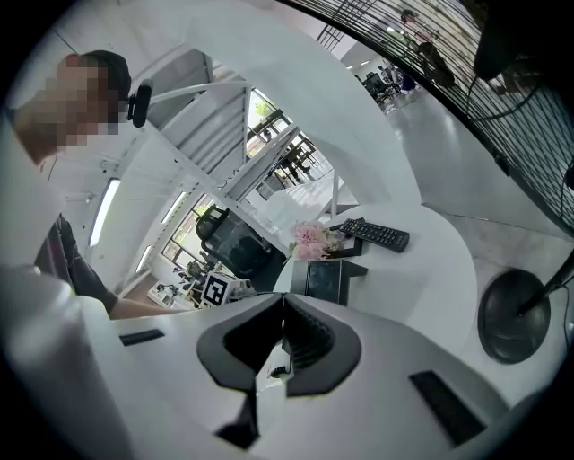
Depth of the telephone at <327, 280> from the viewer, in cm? 20.3 centimetres
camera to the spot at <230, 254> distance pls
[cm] 117.6 centimetres
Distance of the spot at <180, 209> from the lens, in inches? 163.2 inches
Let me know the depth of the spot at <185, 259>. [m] 4.382 metres
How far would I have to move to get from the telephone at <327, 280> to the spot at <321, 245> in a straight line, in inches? 5.7 inches
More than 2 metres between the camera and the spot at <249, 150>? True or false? true
